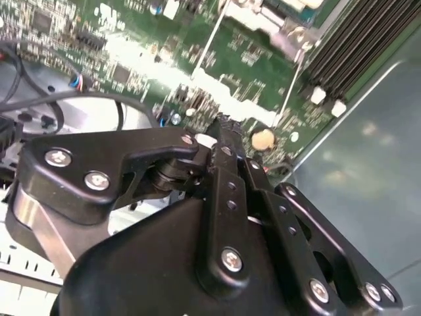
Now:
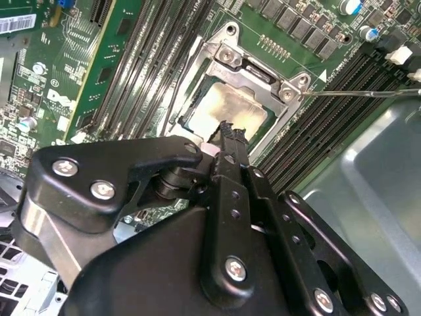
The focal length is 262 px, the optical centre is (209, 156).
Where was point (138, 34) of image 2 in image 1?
out of view
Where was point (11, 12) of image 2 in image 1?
out of view
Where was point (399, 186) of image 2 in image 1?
out of view
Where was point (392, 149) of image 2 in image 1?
out of view
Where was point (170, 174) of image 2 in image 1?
moved
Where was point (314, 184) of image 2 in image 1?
[397, 56]
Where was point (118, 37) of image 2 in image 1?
out of view
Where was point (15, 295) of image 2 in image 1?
hidden
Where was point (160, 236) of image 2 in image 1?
on the gripper
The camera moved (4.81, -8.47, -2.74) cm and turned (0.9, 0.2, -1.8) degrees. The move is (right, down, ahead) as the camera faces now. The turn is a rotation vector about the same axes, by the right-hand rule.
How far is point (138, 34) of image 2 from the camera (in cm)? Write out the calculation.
Match in image 1: out of view, so can't triangulate
Depth ≈ 15.2 cm
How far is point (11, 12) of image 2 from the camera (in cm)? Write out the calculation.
Match in image 1: out of view, so can't triangulate
Depth ≈ 10.9 cm
